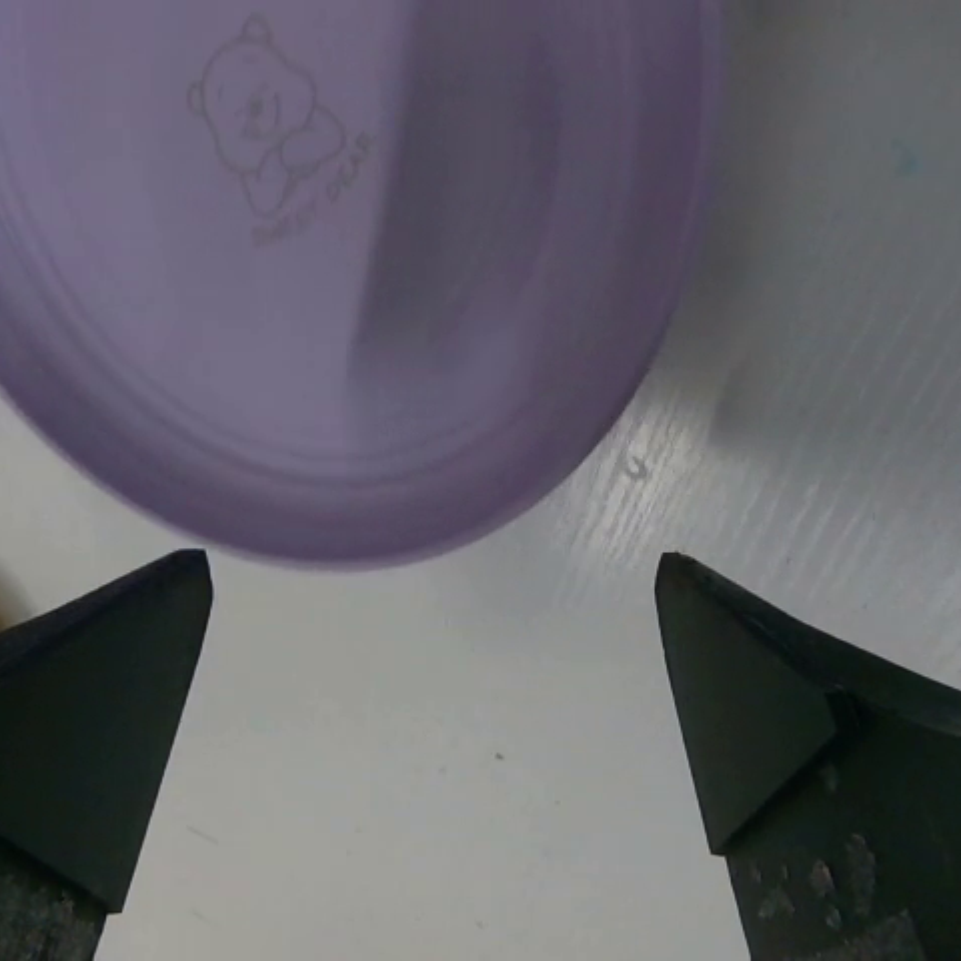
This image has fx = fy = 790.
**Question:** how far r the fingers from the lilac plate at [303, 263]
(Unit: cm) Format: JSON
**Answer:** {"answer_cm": 8.8}

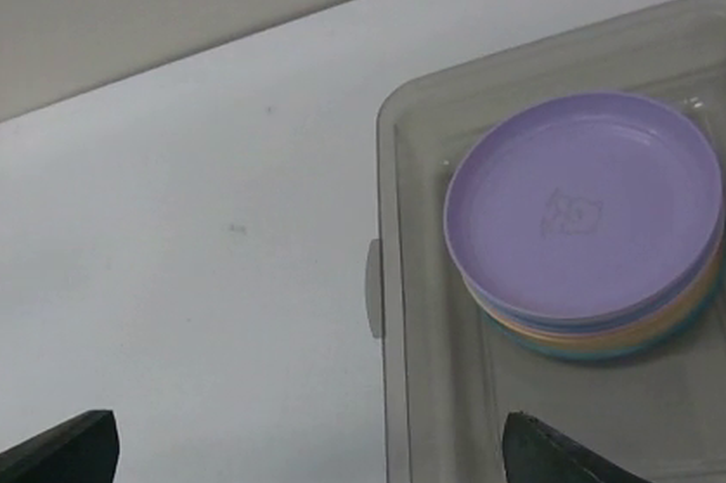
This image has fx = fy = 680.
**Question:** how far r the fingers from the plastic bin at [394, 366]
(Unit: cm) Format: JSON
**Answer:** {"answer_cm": 36.3}

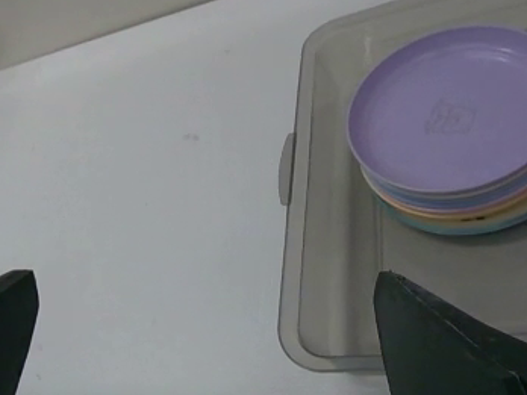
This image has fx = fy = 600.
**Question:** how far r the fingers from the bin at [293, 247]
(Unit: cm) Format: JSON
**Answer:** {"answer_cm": 39.4}

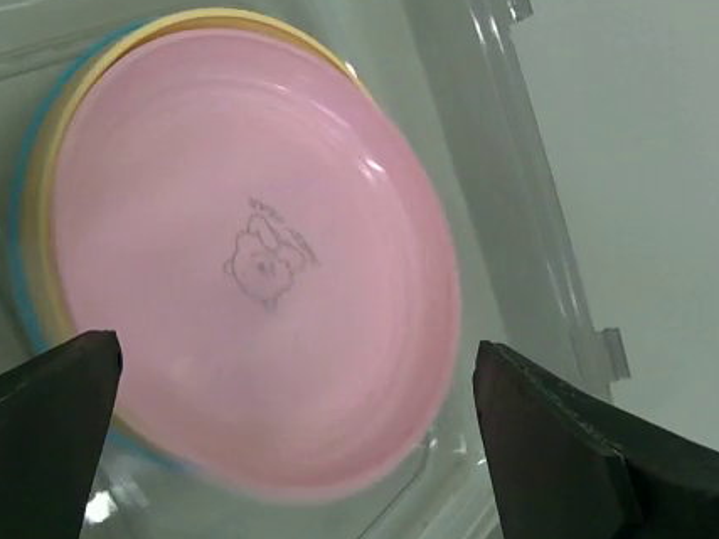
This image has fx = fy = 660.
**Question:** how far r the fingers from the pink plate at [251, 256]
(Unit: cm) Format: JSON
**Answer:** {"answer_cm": 13.7}

